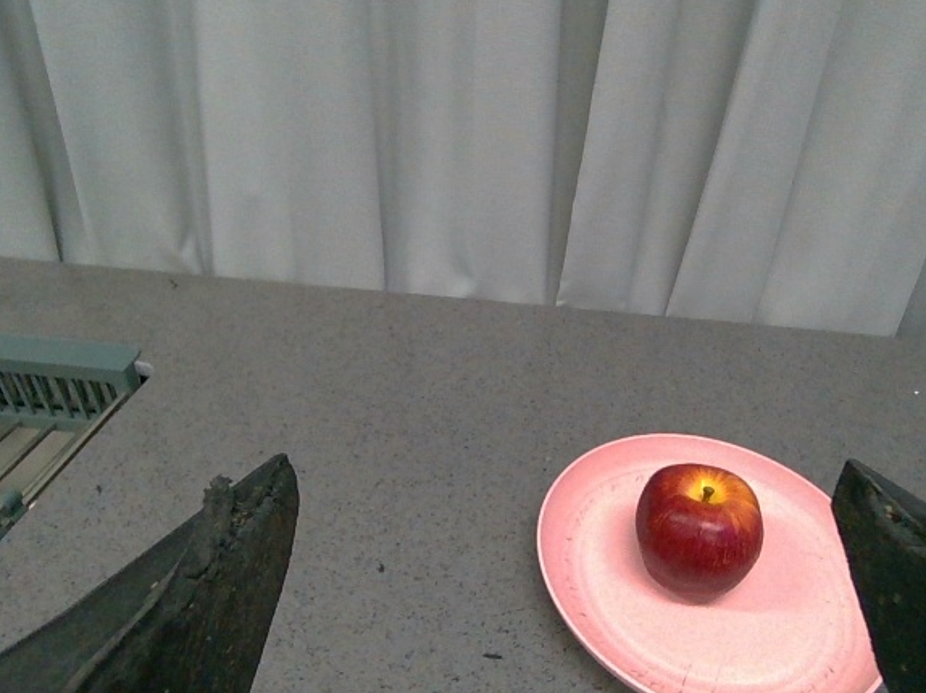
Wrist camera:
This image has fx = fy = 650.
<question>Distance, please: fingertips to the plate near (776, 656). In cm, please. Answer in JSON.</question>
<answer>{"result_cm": 35}</answer>
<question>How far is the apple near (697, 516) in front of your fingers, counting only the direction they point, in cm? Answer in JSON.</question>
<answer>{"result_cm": 21}</answer>
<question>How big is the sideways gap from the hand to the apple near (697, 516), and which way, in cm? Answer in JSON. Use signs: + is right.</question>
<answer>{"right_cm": 11}</answer>
